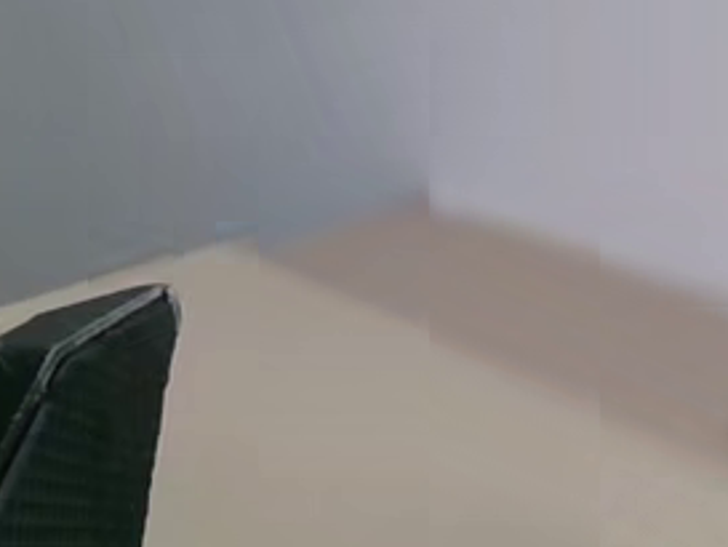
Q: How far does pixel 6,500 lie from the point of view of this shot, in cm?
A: 6.5 cm
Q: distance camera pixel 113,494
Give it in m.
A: 0.085 m
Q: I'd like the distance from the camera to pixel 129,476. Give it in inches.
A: 3.5 in
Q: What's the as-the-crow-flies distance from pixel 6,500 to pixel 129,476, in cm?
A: 2.5 cm
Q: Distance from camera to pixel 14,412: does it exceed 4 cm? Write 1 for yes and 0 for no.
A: 1
